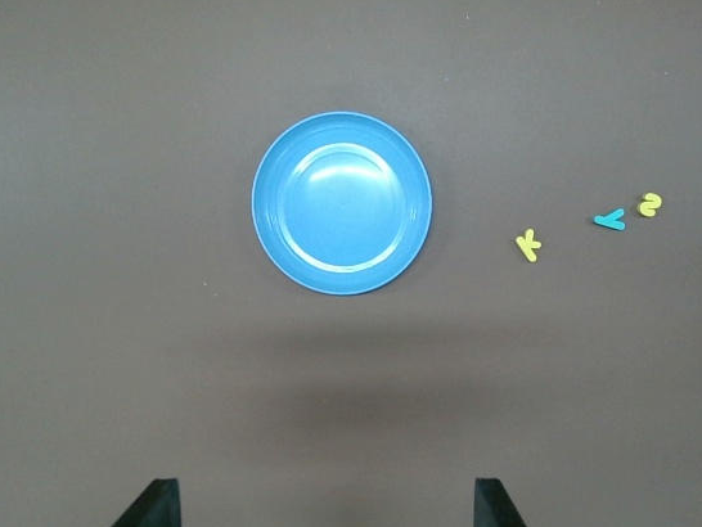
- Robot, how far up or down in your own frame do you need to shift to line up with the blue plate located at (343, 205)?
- Up: 13.5 centimetres.
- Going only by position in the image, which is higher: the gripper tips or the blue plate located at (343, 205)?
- The blue plate located at (343, 205).
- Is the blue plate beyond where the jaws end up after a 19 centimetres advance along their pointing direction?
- Yes.
